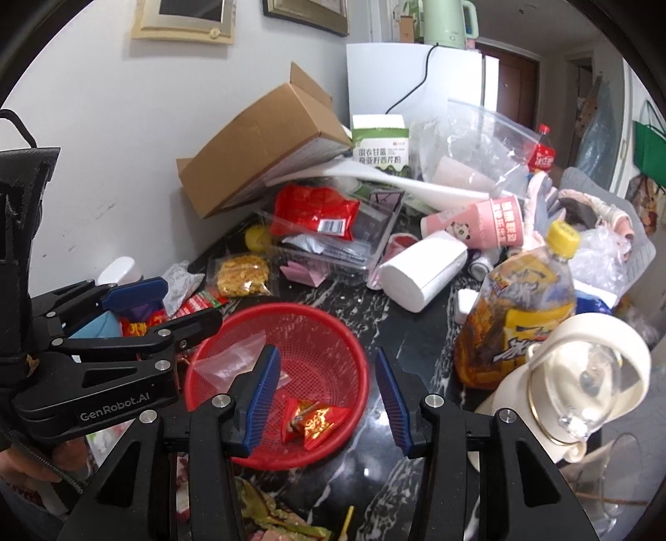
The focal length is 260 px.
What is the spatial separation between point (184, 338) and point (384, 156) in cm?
54.4

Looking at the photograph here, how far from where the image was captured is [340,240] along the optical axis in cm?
38.2

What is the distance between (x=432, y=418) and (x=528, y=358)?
15.5cm

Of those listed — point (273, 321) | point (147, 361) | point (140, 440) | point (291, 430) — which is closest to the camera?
point (140, 440)

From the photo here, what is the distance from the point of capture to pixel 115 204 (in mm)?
287

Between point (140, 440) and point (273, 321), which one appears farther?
point (273, 321)

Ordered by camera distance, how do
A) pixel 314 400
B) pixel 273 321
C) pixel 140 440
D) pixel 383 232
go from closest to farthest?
pixel 140 440
pixel 314 400
pixel 273 321
pixel 383 232

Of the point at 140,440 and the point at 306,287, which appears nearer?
the point at 140,440

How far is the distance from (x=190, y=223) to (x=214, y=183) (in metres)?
0.17

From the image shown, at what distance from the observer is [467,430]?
0.06 metres

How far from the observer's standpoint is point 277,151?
0.953 feet

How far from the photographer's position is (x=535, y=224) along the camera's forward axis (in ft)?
1.11

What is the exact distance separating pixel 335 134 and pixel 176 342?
1.142 ft

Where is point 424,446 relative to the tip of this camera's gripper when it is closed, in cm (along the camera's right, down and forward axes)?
(2.8, 1.2, -6.8)

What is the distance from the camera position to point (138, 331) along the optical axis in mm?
298

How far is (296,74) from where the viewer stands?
26.3cm

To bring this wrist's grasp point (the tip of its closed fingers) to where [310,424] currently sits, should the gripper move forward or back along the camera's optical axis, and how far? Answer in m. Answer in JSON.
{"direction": "forward", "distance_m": 0.073}

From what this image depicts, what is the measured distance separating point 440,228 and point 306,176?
0.758ft

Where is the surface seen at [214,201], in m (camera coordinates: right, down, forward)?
(-0.170, -0.124, 0.343)

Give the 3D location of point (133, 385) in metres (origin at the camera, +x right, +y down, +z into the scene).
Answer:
(-0.076, 0.040, 0.073)

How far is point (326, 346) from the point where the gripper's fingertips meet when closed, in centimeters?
15.2

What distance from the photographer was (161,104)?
0.943 feet

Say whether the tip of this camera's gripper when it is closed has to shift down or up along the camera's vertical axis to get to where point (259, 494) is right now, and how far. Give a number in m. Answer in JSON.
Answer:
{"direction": "down", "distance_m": 0.134}

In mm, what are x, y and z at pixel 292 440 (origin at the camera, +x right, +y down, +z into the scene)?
(-35, 155, 220)

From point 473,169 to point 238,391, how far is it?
0.51 m

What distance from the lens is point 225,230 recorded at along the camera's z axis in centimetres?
54.8

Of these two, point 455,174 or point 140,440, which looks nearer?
point 140,440
